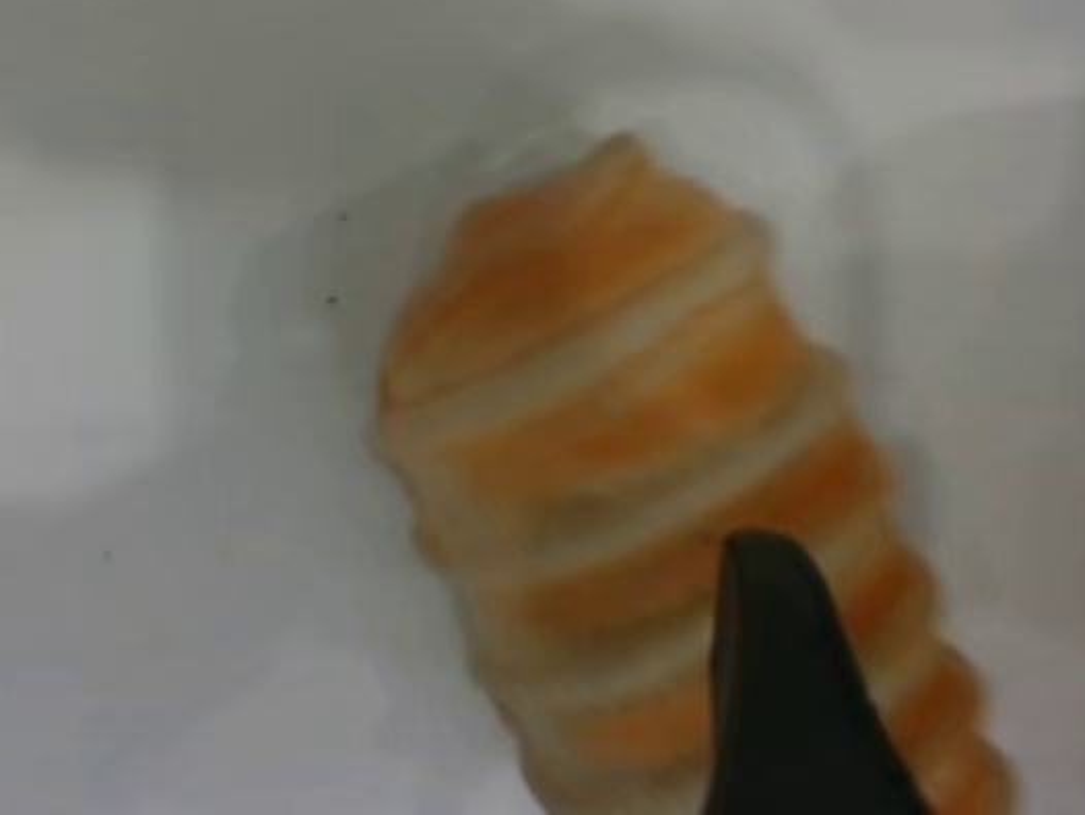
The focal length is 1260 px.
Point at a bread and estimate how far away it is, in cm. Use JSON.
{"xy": [644, 483], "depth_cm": 16.7}
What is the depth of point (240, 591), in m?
0.195
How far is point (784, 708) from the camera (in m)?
0.094
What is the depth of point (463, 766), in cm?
20.5
